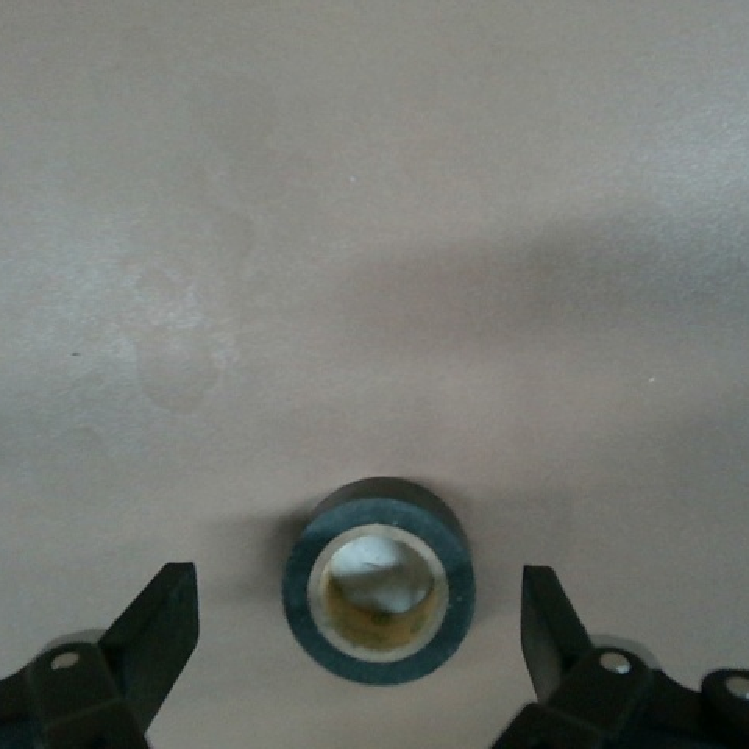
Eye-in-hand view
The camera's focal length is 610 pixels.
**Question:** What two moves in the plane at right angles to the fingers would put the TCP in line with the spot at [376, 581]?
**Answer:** right by 0.4 cm, up by 0.1 cm

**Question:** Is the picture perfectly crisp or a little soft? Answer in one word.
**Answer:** Soft

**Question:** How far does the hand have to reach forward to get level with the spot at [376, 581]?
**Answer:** ~1.6 cm

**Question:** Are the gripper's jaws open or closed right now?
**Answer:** They are open.

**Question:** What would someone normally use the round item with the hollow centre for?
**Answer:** It is a roll of tape, normally used for wrapping, sealing or insulating things.

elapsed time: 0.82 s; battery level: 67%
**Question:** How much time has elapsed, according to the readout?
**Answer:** 0.82 s

